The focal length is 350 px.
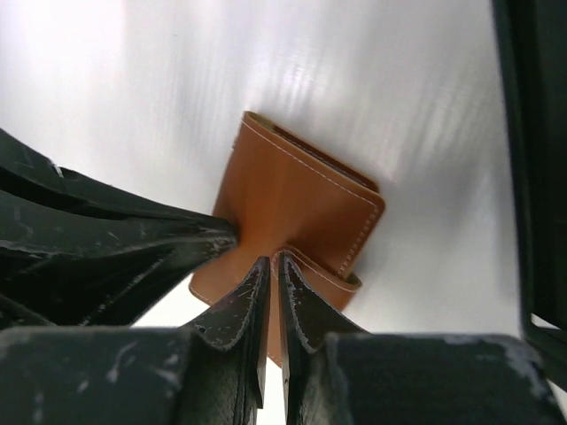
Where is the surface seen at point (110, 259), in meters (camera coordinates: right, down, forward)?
(-0.067, 0.017, 0.133)

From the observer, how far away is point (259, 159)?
16.0 cm

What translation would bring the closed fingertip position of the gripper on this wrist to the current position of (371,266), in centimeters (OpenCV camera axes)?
(4.3, 0.3, 0.7)

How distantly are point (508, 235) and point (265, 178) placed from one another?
0.100m

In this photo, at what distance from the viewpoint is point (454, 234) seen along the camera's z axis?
13.4 cm

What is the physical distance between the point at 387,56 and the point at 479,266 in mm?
88

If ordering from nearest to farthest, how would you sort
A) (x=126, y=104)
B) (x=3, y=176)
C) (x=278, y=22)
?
(x=3, y=176), (x=278, y=22), (x=126, y=104)

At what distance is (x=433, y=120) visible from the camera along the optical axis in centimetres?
12.9

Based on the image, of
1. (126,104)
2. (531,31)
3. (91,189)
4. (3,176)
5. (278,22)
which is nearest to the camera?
(531,31)

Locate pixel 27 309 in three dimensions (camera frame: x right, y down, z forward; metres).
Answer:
(-0.083, 0.030, 0.111)

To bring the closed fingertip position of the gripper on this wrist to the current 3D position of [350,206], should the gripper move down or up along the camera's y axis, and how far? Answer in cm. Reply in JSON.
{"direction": "up", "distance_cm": 2.4}

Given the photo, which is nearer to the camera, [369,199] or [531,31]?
[531,31]

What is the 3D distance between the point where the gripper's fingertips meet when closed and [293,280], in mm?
38

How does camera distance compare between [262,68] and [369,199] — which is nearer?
[369,199]

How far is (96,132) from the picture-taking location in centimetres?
24.4

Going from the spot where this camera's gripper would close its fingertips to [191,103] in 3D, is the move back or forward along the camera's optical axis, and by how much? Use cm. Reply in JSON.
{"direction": "forward", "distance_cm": 4.0}

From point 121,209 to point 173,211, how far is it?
24mm

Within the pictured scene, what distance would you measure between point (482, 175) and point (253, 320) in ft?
0.321

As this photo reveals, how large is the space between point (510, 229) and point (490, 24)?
0.231 feet

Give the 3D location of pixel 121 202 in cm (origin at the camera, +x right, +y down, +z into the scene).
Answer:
(-6.4, -0.5, 13.6)

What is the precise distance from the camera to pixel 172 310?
24.7 cm

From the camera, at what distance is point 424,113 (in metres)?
0.130

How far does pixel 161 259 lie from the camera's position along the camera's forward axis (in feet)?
0.494

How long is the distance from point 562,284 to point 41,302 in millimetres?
158

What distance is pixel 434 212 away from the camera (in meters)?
0.136

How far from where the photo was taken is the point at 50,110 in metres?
0.270

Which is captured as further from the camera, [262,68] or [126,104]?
[126,104]
